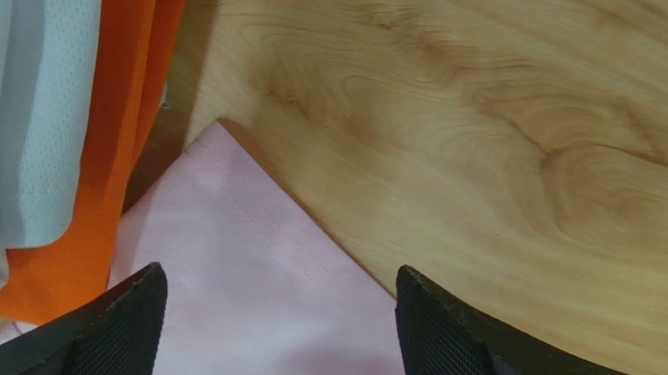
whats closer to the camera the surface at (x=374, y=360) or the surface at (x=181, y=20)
surface at (x=181, y=20)

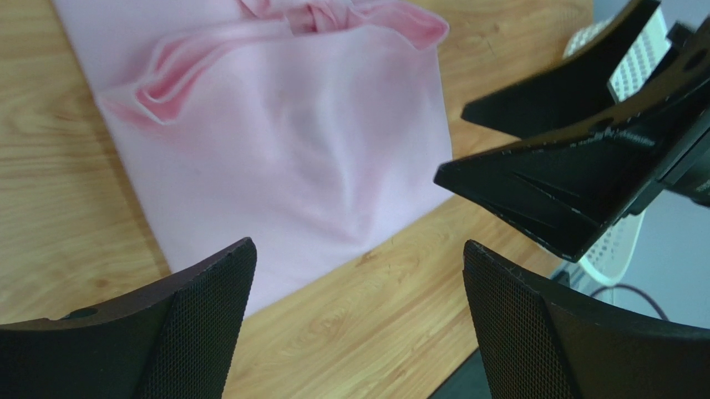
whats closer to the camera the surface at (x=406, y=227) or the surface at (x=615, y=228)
surface at (x=406, y=227)

